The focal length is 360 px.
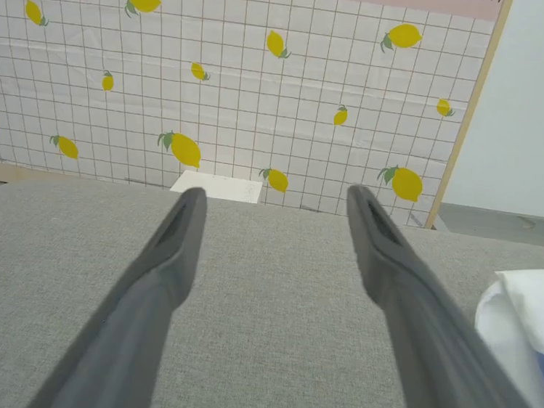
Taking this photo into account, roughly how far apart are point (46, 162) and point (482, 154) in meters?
1.310

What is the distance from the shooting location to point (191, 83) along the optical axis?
2.861 feet

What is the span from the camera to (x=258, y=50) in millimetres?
819

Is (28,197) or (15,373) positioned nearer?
(15,373)

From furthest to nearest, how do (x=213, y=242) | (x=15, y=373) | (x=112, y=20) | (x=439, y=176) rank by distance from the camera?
(x=439, y=176) → (x=112, y=20) → (x=213, y=242) → (x=15, y=373)

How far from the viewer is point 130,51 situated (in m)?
0.842

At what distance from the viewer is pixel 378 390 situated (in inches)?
9.60

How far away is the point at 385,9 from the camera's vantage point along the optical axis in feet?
2.481

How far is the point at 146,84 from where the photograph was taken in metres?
0.882

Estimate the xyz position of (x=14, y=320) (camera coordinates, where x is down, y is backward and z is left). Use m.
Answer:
(0.086, -0.261, 0.190)

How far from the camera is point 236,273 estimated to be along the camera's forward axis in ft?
1.076

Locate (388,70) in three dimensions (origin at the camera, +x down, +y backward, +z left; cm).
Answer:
(-31.4, -81.7, -27.3)

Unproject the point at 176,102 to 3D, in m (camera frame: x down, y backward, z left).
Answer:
(-0.264, -0.900, 0.247)

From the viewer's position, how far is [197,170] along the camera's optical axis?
3.265ft

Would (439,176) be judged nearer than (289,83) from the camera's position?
No

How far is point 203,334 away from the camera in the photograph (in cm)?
26.8

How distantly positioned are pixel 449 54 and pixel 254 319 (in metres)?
0.783

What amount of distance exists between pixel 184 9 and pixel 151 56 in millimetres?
140

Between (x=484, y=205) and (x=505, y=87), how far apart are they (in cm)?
37.8

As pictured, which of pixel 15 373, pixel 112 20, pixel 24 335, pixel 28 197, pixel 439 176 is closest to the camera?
pixel 15 373

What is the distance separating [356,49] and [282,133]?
10.53 inches

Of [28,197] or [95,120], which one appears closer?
[28,197]

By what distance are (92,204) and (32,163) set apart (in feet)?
2.665
